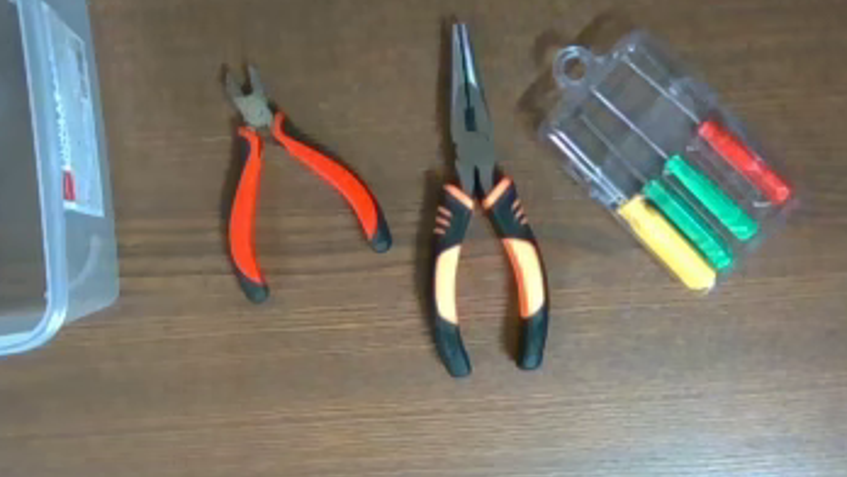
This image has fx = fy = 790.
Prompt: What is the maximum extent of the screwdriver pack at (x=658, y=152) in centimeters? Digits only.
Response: 13.5

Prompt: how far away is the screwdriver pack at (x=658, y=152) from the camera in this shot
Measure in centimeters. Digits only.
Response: 38.0

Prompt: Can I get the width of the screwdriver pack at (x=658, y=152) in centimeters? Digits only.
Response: 7.7

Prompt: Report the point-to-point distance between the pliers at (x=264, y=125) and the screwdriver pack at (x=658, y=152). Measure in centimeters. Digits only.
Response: 19.0

